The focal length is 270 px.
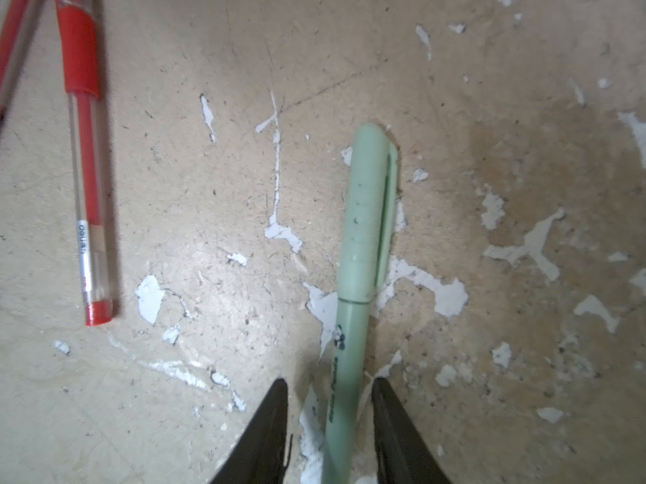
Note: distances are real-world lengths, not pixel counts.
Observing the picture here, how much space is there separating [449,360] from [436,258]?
0.036 meters

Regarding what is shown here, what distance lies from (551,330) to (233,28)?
6.39 inches

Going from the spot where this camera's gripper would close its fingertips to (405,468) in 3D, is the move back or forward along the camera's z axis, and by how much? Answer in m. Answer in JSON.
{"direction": "back", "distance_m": 0.034}

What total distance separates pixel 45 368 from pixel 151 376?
45 millimetres

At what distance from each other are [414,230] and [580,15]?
0.313ft

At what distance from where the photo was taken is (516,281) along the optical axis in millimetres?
100

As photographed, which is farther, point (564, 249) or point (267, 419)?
point (564, 249)

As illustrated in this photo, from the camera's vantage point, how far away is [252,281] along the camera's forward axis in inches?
4.22

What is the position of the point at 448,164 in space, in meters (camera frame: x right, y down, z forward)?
(0.047, -0.027, 0.102)

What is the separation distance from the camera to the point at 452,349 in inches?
4.00

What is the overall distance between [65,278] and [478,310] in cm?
16.5

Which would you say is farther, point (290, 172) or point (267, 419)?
point (290, 172)

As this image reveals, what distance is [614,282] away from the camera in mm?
97

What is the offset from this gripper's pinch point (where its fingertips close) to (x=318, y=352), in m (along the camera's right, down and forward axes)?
(-0.004, -0.011, 0.010)

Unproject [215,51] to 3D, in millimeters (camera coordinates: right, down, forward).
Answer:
(-43, -71, 109)

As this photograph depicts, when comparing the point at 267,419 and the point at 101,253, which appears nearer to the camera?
the point at 267,419

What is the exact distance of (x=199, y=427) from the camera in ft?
0.357

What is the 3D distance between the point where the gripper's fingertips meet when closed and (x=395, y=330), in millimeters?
33

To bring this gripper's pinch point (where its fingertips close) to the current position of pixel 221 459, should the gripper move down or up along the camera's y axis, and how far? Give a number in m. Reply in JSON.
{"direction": "down", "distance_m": 0.030}

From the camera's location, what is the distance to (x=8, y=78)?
4.46 inches

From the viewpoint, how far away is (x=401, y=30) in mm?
103

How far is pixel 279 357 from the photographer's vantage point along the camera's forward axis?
0.106 meters

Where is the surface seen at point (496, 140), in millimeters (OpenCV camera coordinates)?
(65, -35, 101)

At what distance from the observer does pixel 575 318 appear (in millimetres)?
98

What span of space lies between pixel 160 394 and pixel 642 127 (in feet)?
0.673
